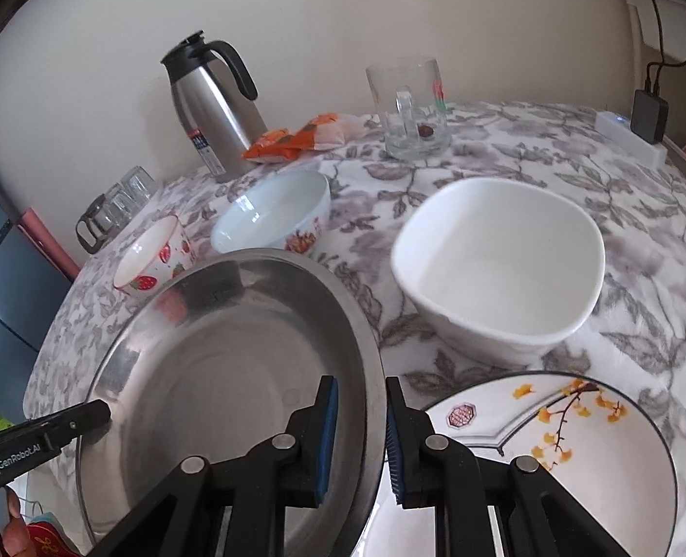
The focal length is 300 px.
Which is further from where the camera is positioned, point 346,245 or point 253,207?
point 253,207

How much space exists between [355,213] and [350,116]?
0.708 feet

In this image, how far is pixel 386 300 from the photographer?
0.208 metres

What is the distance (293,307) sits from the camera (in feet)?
0.558

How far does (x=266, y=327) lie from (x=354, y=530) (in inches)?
4.96

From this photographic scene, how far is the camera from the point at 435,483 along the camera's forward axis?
0.059m

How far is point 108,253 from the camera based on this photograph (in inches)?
21.49

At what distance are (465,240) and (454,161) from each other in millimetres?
148

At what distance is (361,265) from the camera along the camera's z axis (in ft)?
0.773

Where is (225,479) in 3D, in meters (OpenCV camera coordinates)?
(-0.031, 0.051, 0.060)

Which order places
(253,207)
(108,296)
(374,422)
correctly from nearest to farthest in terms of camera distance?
1. (374,422)
2. (253,207)
3. (108,296)

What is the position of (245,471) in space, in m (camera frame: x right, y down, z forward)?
(-0.025, 0.046, 0.059)

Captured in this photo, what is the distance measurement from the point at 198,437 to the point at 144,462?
0.057m

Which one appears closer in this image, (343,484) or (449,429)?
(343,484)

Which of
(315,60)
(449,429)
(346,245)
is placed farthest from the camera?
(315,60)

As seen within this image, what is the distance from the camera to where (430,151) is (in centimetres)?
30.9

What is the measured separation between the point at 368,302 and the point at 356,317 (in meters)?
0.093

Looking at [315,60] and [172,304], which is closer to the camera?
[172,304]

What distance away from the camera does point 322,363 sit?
0.145 meters

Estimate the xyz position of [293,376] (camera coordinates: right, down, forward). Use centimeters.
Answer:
(-2.6, 5.1, 14.8)

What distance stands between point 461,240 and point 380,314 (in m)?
0.076

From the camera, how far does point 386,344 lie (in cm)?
18.7

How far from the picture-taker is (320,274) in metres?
0.147
